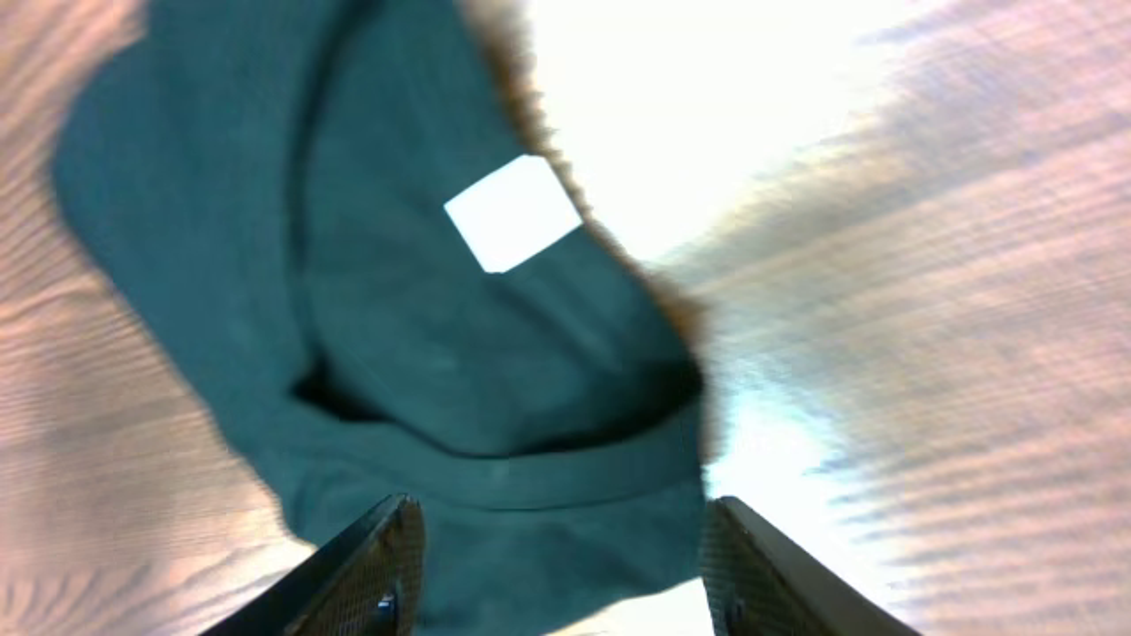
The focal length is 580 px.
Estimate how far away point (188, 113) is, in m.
0.245
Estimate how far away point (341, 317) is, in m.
0.247
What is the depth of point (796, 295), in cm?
19.6
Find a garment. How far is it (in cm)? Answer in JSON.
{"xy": [280, 133], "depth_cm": 23.3}
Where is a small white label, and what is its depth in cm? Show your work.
Location: (513, 212)
Opposite edges: (468, 242), (560, 184)
Span in pixels = sqrt((560 - 468)**2 + (242 - 184)**2) = 109 px
Actual span ~ 4.1 cm
Depth = focal length * actual span / span in pixels = 580 * 4.1 / 109 = 21.8 cm
